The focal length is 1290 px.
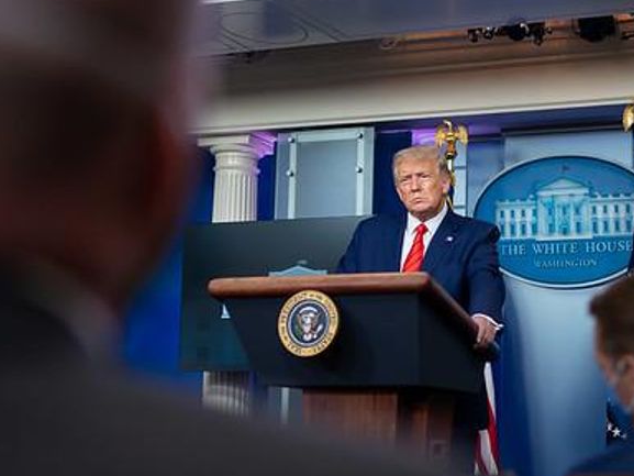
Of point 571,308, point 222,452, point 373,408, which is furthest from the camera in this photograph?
point 571,308

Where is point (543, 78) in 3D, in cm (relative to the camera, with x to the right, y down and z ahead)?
(115, -81, 655)

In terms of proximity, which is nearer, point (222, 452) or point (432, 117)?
point (222, 452)

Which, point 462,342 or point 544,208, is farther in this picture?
point 544,208

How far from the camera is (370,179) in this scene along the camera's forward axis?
693 centimetres

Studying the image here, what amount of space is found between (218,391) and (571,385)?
1.76m

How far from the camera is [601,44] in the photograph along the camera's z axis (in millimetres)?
6460

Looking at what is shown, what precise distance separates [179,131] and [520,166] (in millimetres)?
6168

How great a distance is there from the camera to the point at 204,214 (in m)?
7.52

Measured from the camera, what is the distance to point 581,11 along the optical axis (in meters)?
5.77

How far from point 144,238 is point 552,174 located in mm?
6123

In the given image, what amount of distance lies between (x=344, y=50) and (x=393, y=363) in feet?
13.4

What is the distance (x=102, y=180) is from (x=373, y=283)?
2.55 m

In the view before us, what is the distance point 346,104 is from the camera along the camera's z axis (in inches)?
274

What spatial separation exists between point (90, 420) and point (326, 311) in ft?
8.83

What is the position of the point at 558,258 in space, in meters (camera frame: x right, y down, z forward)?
(1.20, 0.10, 6.39)

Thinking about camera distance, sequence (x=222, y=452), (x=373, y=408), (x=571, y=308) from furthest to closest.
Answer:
(x=571, y=308), (x=373, y=408), (x=222, y=452)

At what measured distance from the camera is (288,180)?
7083 mm

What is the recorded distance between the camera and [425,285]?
3.04m

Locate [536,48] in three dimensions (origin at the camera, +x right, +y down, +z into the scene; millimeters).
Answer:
(1121, -965, 6574)

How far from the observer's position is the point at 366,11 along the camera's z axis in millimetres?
5934

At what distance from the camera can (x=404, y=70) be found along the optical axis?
6.86 meters

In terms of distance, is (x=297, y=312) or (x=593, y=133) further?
(x=593, y=133)
